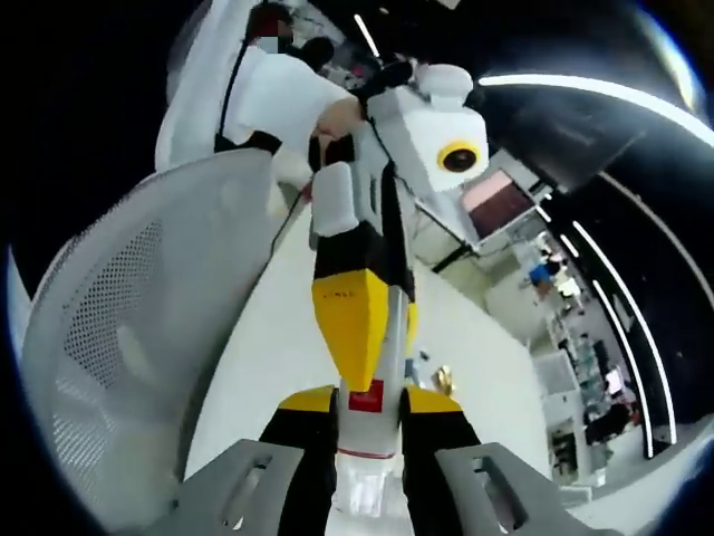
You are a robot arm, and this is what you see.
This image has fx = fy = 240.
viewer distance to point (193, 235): 17.4 centimeters
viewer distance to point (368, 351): 8.9 centimeters
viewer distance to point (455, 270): 288.3 centimeters
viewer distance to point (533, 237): 409.3 centimeters
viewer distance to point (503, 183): 70.0 centimeters
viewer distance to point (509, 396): 59.7 centimeters
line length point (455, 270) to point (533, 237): 275.4 centimeters
